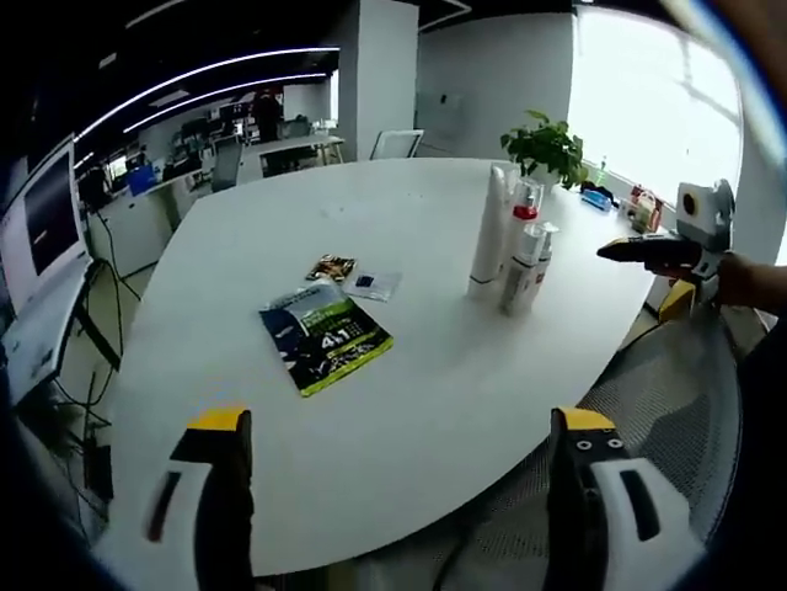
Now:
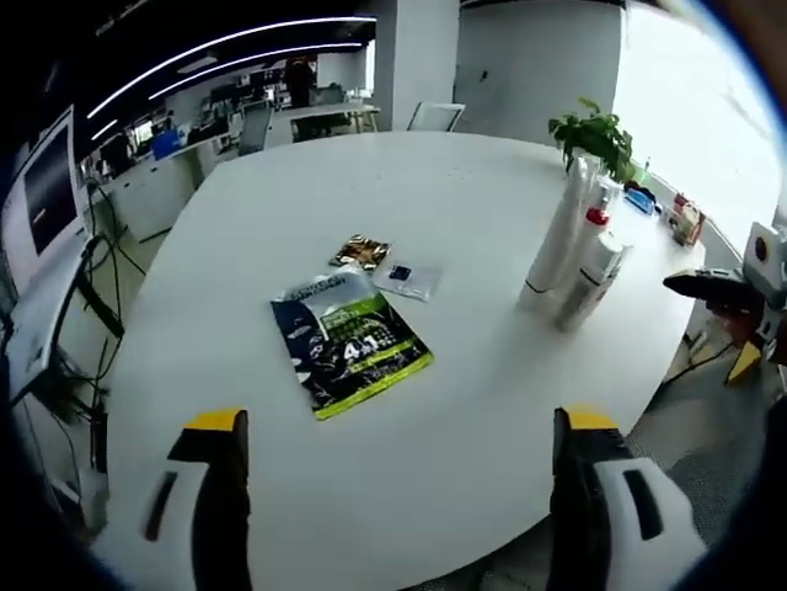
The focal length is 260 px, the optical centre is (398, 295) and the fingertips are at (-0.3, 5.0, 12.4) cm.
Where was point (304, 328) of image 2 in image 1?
[288, 328]
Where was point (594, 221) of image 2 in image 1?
[521, 216]
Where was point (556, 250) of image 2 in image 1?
[490, 245]
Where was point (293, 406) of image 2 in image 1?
[282, 389]
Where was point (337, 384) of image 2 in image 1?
[318, 368]
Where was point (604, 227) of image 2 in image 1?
[532, 220]
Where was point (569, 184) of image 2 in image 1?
[490, 188]
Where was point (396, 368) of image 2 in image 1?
[365, 352]
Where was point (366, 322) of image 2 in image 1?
[338, 320]
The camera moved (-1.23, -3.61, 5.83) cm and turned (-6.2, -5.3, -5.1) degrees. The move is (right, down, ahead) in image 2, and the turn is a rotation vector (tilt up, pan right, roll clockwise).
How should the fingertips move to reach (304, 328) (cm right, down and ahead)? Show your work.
Match in image 1: (288, 328)
Lens distortion: small
With the camera's turn undone = (288, 328) rotated by (6.2, 5.3, 5.1) degrees = (315, 291)
Shift in y = 291 - 328 = -37 px
Pixels from centre = 291 - 295 = -4 px
Depth = (focal length × move down - pixels from centre × move ahead) / shift = (260 × (-3.61) - (-4) × 5.83) / (-37) = (-938.6 - (-23.32)) / (-37) = -915.28 / (-37) = 24.7 cm
Right of the camera ≈ -9.4 cm
Down from the camera ≈ 3.3 cm
Offset = (right, down, depth) - fingertips = (-9.4, 3.3, 24.7) - (-0.3, 5.0, 12.4) = (-9.1, -1.7, 12.3) cm
Between the fingers? no
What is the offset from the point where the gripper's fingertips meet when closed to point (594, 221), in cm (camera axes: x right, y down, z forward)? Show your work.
Match in image 1: (521, 216)
Lens distortion: too large to triangulate
Depth ≈ 20.6 cm
Right of the camera ≈ 20.5 cm
Down from the camera ≈ -7.8 cm
Offset = (right, down, depth) - fingertips = (20.5, -7.8, 20.6) - (-0.3, 5.0, 12.4) = (20.8, -12.8, 8.2) cm
Between the fingers? no
